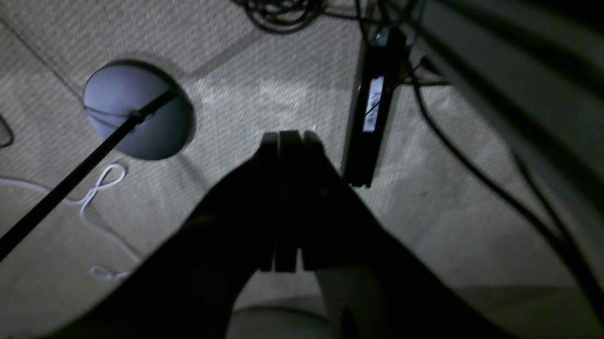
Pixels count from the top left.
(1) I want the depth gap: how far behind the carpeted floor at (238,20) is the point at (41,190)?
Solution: roughly 24.1 cm
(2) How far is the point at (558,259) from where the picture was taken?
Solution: roughly 77.4 cm
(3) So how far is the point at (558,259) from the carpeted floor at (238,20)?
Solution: roughly 88.1 cm
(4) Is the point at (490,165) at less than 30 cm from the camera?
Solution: no
